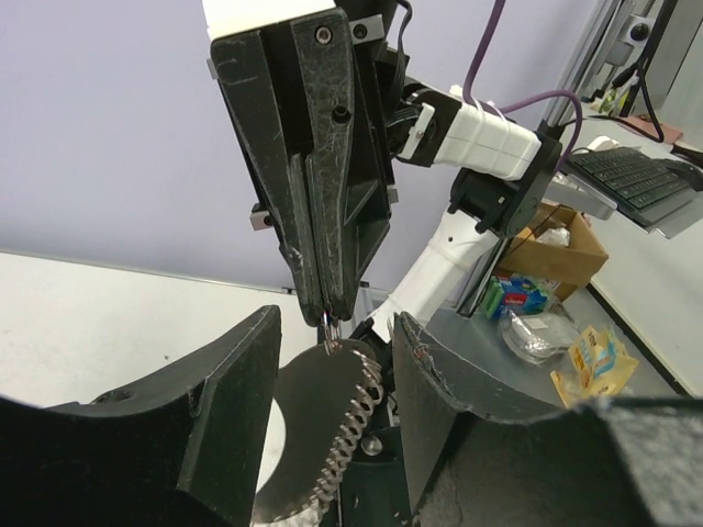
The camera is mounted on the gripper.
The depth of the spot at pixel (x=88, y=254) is 82.6 cm.
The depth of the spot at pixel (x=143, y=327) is 68.6 cm.
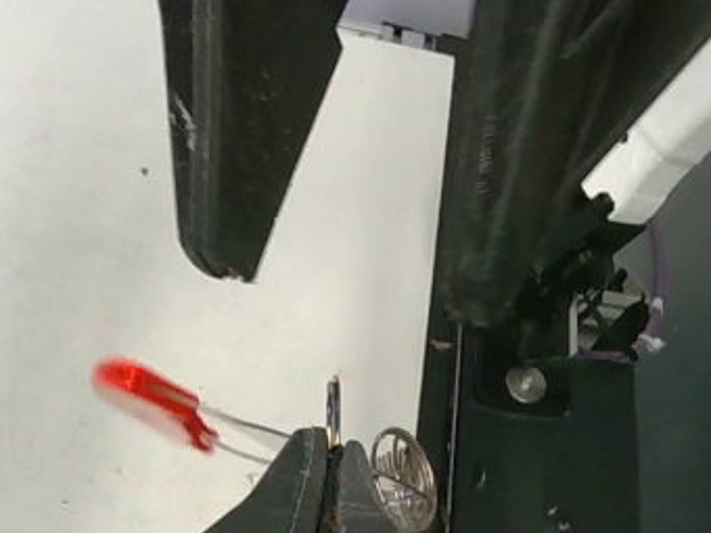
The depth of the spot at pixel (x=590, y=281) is 54.8 cm.
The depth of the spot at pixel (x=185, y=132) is 13.9 cm.
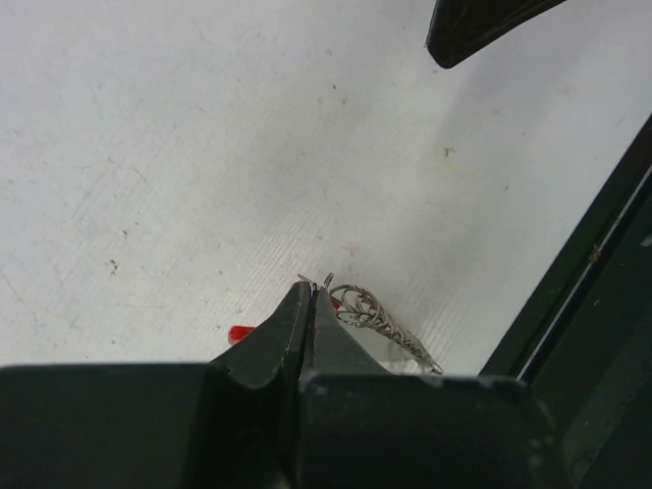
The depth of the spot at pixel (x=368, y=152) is 29.5 cm.
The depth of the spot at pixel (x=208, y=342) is 29.1 cm.
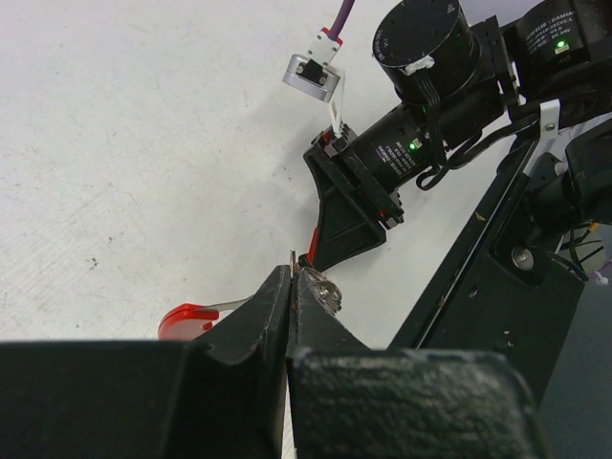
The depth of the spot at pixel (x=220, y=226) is 38.3 cm.
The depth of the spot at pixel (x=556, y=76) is 25.3 cm.
